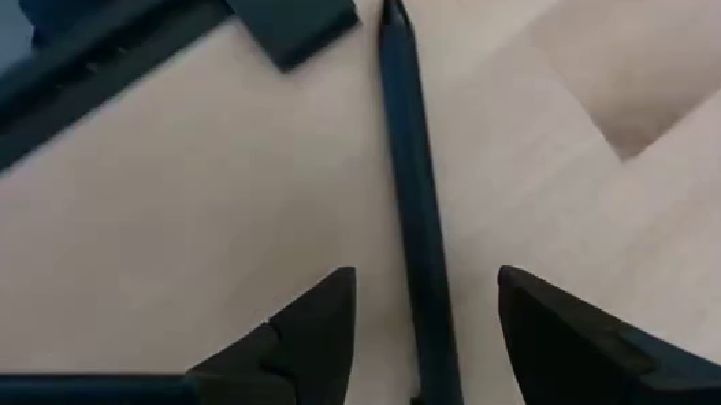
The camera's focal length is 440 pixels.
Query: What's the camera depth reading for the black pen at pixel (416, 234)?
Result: around 10.9 cm
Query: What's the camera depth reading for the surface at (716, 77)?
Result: around 11.6 cm
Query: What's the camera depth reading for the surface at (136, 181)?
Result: around 11.0 cm
